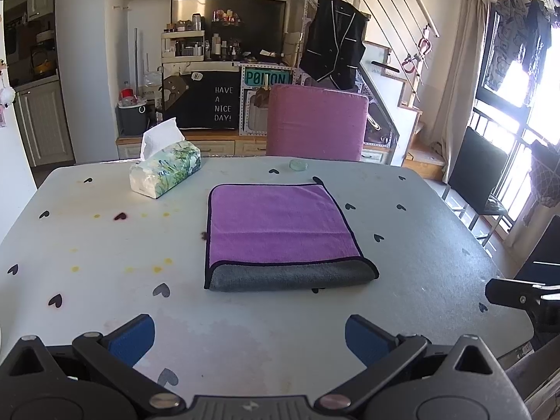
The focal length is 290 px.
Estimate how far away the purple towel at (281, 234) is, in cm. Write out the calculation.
Physical size ≈ 30.7 cm
Endpoints: (203, 236), (353, 234)
Apparent size = sqrt((353 - 203)^2 + (236 - 234)^2) = 150 px
Distance from the camera = focal length * physical size / apparent size = 290 * 30.7 / 150 = 59.4 cm
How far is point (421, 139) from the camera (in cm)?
271.4
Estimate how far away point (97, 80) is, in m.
1.71
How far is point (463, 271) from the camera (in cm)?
52.0
